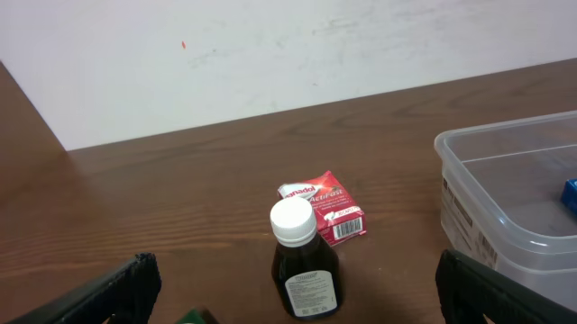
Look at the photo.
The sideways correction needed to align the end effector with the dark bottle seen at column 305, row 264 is 1.1 cm to the right.
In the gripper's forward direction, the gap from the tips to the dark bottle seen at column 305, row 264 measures 8.3 cm.
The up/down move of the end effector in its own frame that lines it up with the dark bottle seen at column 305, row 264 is 8.3 cm down.
